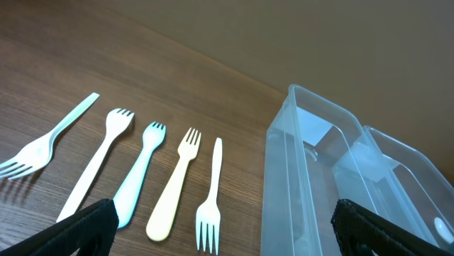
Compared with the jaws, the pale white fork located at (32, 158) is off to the left.
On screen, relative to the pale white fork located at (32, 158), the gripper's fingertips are lower.
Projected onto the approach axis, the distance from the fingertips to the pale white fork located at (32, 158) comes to 0.109 m.
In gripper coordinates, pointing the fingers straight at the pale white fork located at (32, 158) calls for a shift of 0.183 m to the left and 0.048 m down.
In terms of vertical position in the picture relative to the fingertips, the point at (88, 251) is further down.
